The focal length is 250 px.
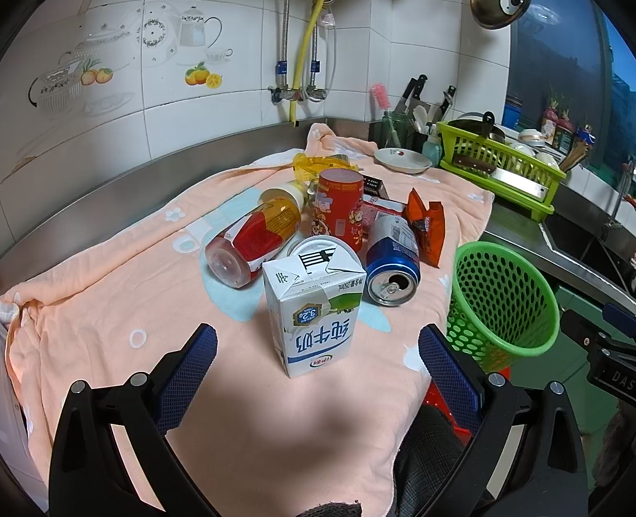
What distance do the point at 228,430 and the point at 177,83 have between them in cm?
56.4

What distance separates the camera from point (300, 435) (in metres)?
0.170

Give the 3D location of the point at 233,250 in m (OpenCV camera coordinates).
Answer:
(-0.090, -0.008, 0.258)

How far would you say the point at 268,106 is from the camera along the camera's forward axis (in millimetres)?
591

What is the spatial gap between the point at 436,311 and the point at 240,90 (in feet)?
2.025

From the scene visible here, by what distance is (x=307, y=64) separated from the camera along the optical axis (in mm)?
593

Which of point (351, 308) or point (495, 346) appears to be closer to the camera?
point (351, 308)

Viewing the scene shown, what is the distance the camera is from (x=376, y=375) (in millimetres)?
218

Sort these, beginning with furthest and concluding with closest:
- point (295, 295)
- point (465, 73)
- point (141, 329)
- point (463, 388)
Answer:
point (465, 73), point (141, 329), point (295, 295), point (463, 388)

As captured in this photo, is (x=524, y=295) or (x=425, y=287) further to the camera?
(x=524, y=295)

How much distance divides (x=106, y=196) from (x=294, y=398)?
0.435 metres

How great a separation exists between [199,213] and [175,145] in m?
0.164

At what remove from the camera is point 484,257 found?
46.1 centimetres

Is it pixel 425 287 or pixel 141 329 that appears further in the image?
pixel 425 287

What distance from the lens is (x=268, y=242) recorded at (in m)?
0.295

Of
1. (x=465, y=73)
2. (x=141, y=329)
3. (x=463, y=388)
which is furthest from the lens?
(x=465, y=73)

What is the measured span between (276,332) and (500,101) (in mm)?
1049

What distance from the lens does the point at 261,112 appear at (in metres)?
0.579

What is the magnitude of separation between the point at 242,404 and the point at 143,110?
0.497 m

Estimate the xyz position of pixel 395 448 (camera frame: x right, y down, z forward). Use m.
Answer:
(0.070, 0.172, 0.170)

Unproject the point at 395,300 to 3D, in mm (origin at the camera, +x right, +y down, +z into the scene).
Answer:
(89, 49, 277)

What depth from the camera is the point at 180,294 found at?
11.16 inches

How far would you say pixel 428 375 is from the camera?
223mm
